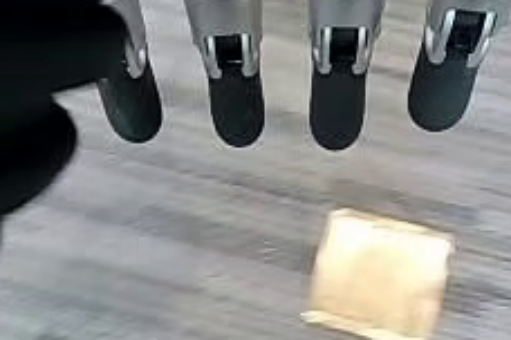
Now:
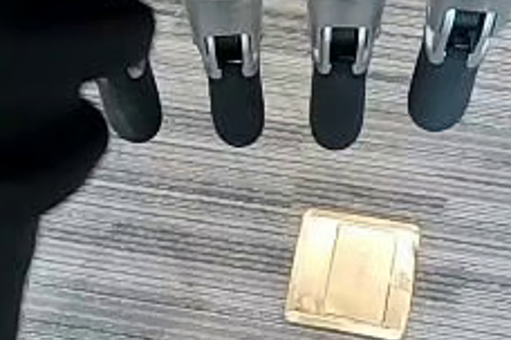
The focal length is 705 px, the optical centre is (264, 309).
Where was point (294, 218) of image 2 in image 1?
[324, 217]
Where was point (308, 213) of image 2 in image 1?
[338, 213]
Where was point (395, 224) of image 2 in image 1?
[427, 232]
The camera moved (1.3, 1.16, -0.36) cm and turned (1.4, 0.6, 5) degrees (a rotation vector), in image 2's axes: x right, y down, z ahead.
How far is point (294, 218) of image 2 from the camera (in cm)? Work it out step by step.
In image 1: (324, 217)
Lens distortion: small
Without the rotation = (324, 217) rotated by (-1.4, -0.6, -5) degrees = (309, 230)
Parallax in x = 309 - 294 = 15 px
Pixels from centre = 309 - 264 = 45 px
Depth = (focal length · move right - pixels from centre · move ahead) / parallax = (705 · 1.3 - 45 · (-0.36)) / 15 = (916.5 - (-16.2)) / 15 = 932.7 / 15 = 62.2 cm
